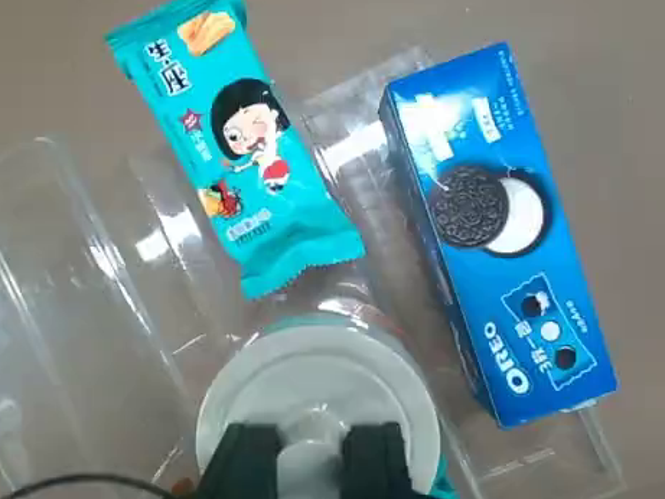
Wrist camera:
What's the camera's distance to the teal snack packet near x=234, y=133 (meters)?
0.219 meters
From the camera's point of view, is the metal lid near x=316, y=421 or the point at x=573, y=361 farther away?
the point at x=573, y=361
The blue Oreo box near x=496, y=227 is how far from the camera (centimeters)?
25.9 centimeters
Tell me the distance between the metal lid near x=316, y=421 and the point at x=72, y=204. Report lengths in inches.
10.1 inches
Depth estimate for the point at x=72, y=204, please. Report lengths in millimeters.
345 millimeters
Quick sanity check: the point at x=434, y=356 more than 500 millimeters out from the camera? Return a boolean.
false
